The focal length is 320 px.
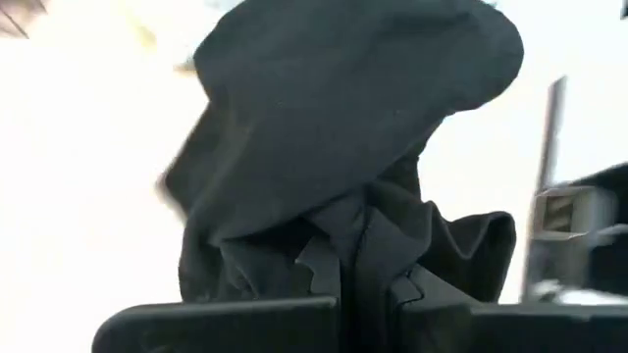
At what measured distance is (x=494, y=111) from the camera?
0.326 meters

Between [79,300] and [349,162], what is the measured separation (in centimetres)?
24.2

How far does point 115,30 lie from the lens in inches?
10.28

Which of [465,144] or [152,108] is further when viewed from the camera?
[465,144]

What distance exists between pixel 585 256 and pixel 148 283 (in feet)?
1.160

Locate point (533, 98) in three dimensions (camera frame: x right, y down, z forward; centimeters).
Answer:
(23.4, -8.8, 33.9)

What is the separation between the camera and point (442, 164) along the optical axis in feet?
0.999

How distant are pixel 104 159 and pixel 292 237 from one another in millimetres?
215

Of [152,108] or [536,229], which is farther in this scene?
[536,229]

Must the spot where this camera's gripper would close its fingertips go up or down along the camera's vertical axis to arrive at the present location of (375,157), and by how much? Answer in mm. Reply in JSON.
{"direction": "up", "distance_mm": 26}

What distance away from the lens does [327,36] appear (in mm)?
108

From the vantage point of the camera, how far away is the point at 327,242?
3.48 inches

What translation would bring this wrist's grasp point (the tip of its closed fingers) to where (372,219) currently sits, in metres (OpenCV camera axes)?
(0.007, -0.007, -0.014)

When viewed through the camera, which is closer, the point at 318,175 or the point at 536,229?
the point at 318,175

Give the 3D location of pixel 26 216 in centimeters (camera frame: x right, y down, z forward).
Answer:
(-21.1, 2.7, 22.9)

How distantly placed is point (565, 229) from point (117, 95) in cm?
39.7

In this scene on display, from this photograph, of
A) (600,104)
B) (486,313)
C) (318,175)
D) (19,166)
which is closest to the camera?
(486,313)

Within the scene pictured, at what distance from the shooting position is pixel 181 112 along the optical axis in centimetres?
26.2

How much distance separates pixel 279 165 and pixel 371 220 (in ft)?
0.109

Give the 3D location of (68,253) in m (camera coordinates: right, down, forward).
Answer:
(-0.182, 0.054, 0.231)

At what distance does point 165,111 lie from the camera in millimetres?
260

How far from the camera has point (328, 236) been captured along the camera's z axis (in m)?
0.093

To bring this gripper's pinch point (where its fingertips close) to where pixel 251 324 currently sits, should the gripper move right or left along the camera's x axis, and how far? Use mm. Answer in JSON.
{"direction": "left", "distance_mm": 17}

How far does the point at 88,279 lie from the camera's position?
0.757 feet

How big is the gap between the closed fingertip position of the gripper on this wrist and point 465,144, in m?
0.251

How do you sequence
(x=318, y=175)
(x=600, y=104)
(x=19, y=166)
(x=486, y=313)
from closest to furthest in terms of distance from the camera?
1. (x=486, y=313)
2. (x=318, y=175)
3. (x=19, y=166)
4. (x=600, y=104)

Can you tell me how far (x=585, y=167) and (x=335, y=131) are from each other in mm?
375
